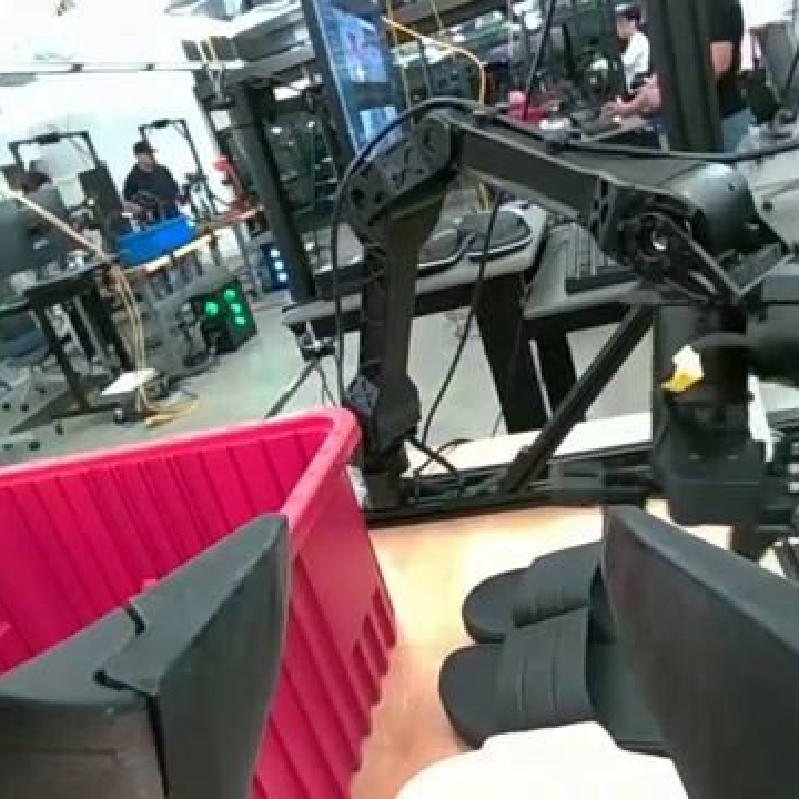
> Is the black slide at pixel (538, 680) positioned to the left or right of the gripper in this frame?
Right
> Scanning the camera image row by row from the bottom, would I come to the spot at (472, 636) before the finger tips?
Yes
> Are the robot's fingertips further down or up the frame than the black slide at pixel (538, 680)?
Up
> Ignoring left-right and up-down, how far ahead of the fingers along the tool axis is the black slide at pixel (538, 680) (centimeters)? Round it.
About 28 cm
